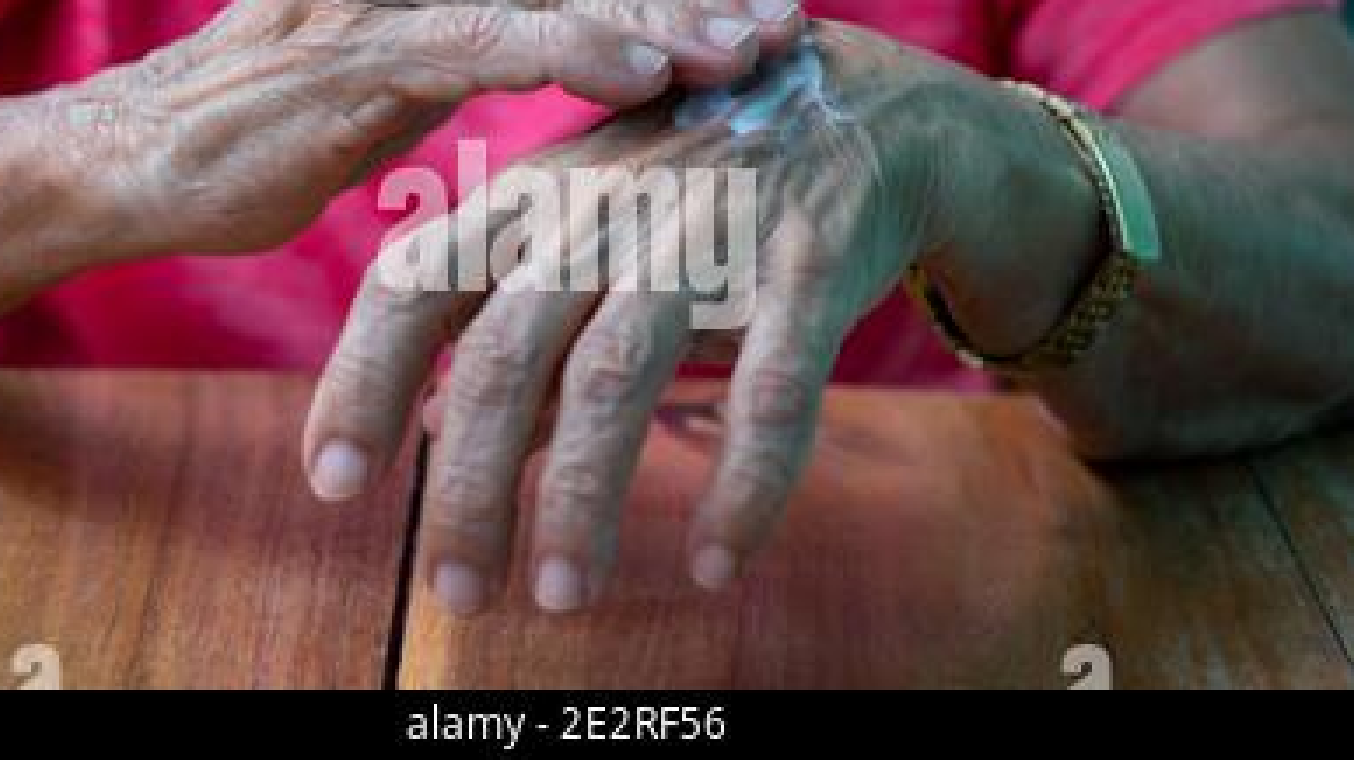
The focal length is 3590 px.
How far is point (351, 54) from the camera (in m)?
0.716
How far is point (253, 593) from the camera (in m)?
0.711
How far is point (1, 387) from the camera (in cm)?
80.1
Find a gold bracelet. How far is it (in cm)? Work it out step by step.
Pixel: (1110, 274)
Endpoints: (1009, 372), (1124, 148)
Size in pixels = √((1124 - 1009)² + (372 - 148)²) = 252 px
True size ≈ 5.3 cm
Depth = focal length · true size / size in pixels = 3590 · 5.3 / 252 = 75.5 cm
